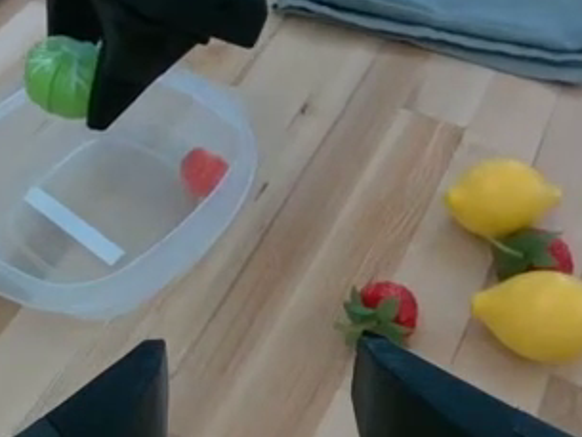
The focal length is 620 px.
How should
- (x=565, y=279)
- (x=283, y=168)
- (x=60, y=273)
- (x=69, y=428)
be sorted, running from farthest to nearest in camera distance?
(x=283, y=168) > (x=60, y=273) > (x=565, y=279) > (x=69, y=428)

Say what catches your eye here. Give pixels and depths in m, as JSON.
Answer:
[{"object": "cabbage", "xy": [60, 75], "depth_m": 0.319}]

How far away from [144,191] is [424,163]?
6.93 inches

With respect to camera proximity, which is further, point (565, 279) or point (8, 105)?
point (8, 105)

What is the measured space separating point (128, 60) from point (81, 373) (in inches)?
6.46

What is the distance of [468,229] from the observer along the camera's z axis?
35.8 cm

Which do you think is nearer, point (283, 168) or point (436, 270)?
point (436, 270)

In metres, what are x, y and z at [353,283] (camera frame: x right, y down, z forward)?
(0.033, 0.036, 0.349)

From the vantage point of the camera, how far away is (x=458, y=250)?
0.36 m

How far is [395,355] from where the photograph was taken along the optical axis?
0.10m

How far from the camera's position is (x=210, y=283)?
0.35m

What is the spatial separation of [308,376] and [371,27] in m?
0.28

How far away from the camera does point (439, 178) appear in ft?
1.30

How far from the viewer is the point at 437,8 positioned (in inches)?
18.93

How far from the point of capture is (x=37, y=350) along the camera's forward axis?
0.32 m

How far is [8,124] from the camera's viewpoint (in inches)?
14.76

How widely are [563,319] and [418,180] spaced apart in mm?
128

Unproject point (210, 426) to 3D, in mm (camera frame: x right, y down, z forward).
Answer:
(-39, 102, 296)
